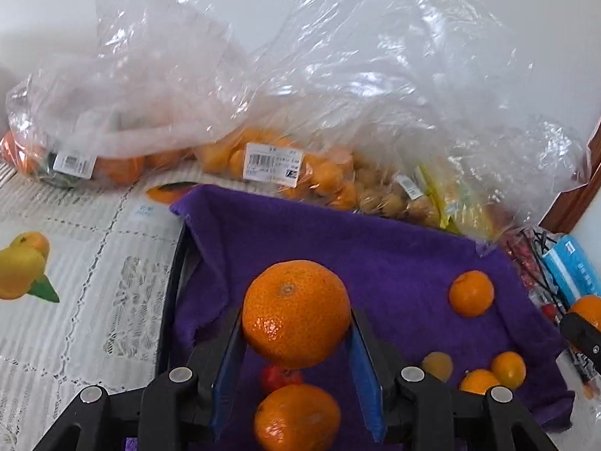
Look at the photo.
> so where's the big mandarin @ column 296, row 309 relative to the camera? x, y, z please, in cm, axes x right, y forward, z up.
[0.0, 10.2, -2.4]
